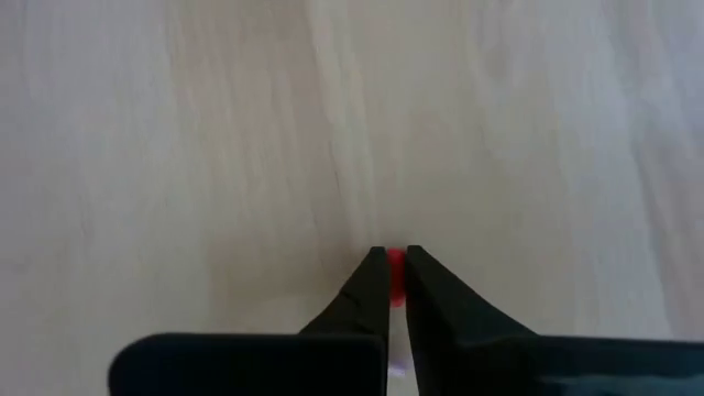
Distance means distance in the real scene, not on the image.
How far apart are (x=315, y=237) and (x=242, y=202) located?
2.5 cm

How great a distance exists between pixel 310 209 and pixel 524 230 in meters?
0.07

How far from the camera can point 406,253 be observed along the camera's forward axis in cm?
10.0

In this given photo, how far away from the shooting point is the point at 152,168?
0.366 feet

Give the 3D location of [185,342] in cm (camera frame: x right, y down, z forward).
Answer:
(-1.7, 1.4, 3.5)

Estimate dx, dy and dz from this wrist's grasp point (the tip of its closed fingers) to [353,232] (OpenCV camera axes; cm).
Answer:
(-1.1, -0.9, 0.2)

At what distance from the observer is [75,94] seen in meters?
0.11

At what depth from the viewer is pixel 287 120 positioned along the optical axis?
0.11 m

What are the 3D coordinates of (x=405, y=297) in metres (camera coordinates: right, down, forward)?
(0.013, 0.025, 0.092)

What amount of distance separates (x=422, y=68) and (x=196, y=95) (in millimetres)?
73

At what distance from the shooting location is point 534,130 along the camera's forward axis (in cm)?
11.3

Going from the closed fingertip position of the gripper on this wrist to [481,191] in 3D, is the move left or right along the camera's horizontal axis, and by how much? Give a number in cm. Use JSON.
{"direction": "right", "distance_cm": 3.0}

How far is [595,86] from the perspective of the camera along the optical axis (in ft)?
0.37

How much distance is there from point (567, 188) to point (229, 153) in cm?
10.7

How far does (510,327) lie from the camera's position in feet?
0.20

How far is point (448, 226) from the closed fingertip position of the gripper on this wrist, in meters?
0.02

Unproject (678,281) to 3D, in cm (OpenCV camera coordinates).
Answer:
(10.1, 2.5, 11.0)

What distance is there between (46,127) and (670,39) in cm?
20.0

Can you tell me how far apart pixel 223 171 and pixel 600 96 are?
0.12 meters

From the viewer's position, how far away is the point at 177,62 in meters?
0.11

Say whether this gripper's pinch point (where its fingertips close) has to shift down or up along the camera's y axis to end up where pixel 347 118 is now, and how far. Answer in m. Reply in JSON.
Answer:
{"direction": "up", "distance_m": 0.045}

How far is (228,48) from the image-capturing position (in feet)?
0.37
